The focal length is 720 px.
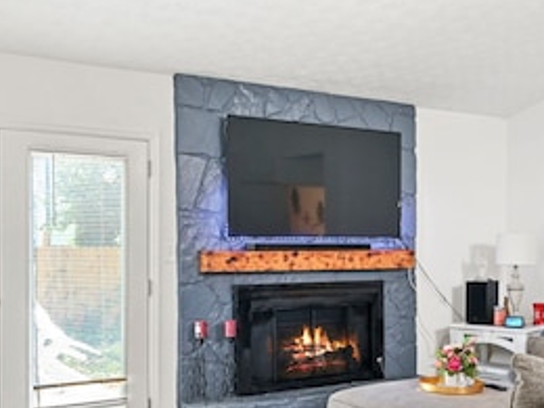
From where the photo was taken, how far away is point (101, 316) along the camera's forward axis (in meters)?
4.70

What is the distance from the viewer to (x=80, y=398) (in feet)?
15.2

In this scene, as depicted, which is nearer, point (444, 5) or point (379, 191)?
point (444, 5)

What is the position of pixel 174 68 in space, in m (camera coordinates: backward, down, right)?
(-4.85, -0.87, -0.60)

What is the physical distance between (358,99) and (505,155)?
1554 millimetres

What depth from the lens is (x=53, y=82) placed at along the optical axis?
465 centimetres

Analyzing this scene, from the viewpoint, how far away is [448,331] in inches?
228

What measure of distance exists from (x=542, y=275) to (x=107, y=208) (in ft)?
11.3

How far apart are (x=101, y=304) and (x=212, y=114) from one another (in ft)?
4.75

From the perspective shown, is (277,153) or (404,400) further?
(277,153)

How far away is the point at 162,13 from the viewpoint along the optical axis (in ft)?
13.6

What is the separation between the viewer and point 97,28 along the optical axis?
426 cm

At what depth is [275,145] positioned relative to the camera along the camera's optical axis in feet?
17.0

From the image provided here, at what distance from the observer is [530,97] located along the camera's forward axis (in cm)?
577

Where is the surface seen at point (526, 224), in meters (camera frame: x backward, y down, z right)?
(-5.95, 0.18, 2.17)

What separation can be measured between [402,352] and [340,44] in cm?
246

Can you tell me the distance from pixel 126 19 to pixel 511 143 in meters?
3.53

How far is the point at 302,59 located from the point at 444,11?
1013mm

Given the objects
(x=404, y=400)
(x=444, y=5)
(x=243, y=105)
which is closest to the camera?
(x=404, y=400)

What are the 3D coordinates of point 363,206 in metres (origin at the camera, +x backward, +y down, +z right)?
(-5.51, 0.02, 0.71)

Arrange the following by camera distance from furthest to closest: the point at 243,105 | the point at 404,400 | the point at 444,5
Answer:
the point at 243,105
the point at 444,5
the point at 404,400

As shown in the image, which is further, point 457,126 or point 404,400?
point 457,126

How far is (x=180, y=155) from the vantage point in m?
4.93
